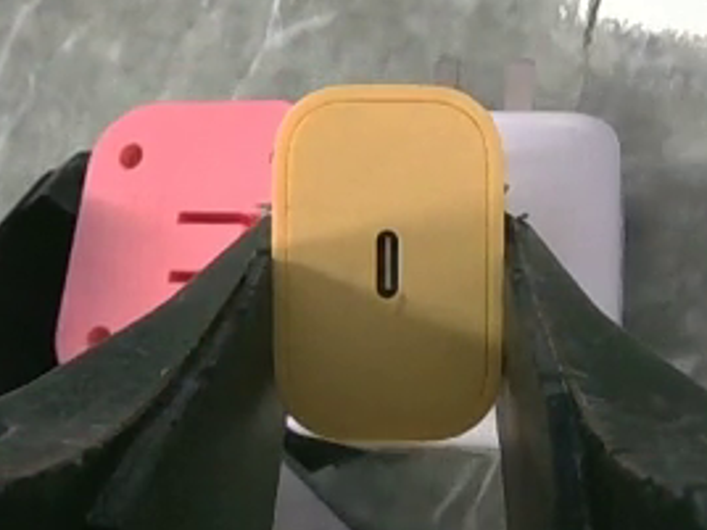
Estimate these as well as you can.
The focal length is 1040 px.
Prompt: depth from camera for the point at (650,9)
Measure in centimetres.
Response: approx. 22.1 cm

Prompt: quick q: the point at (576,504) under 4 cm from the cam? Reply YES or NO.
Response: NO

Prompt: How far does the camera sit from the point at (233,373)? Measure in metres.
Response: approx. 0.112 m

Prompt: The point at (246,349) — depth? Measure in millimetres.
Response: approx. 118 mm

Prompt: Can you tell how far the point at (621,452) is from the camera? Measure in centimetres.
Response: approx. 6.9 cm

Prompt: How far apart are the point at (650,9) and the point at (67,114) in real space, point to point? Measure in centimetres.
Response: approx. 24.2 cm

